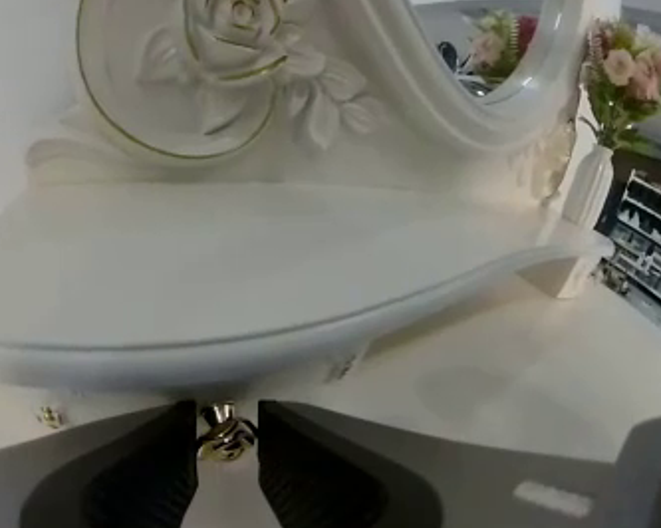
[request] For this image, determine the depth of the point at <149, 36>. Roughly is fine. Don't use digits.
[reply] One hundred eleven millimetres.
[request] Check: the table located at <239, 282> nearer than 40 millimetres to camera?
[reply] No.
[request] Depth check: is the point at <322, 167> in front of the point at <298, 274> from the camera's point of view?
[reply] No.
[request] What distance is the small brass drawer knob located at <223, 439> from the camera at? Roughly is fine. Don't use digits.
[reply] Ninety millimetres.
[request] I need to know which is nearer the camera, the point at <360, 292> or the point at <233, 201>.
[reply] The point at <360, 292>.
